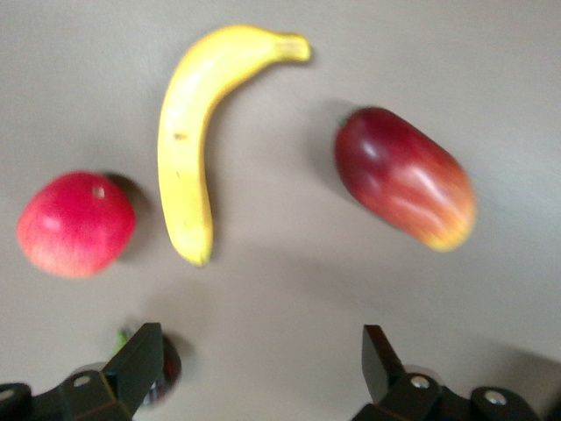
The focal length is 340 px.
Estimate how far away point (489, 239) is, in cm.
28.2
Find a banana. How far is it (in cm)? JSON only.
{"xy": [232, 53], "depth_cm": 22.8}
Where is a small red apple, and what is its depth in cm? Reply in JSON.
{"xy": [76, 224], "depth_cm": 23.3}
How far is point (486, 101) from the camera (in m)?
0.25
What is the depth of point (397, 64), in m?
0.25
